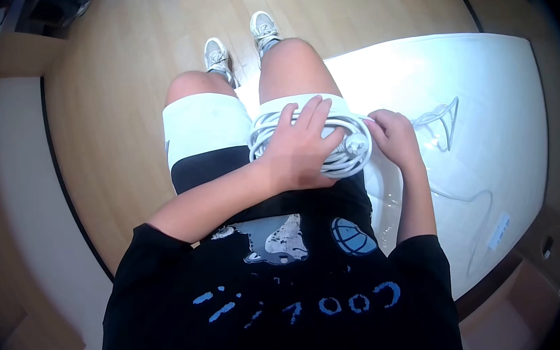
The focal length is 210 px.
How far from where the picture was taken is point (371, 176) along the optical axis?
19.78 inches

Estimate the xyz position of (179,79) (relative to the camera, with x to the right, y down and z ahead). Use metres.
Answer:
(-0.200, -0.193, 0.356)

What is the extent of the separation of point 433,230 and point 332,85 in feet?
1.12

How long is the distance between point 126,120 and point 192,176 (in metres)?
0.90

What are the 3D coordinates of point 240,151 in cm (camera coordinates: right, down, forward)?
(-7.7, -4.6, 40.2)

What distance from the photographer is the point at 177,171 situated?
386 mm

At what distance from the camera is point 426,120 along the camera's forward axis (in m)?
0.35

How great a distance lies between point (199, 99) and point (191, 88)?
34 millimetres

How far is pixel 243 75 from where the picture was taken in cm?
88.3

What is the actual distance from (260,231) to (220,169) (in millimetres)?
168

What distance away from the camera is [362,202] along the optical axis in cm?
38.7

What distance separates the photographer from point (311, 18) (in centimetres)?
81.3

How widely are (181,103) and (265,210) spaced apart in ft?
0.82

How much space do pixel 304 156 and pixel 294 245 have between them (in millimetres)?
130

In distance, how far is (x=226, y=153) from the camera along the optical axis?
15.44 inches

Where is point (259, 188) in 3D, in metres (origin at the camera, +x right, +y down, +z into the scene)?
(-0.029, 0.019, 0.295)

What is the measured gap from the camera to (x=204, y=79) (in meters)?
0.36

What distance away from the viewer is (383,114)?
1.057ft
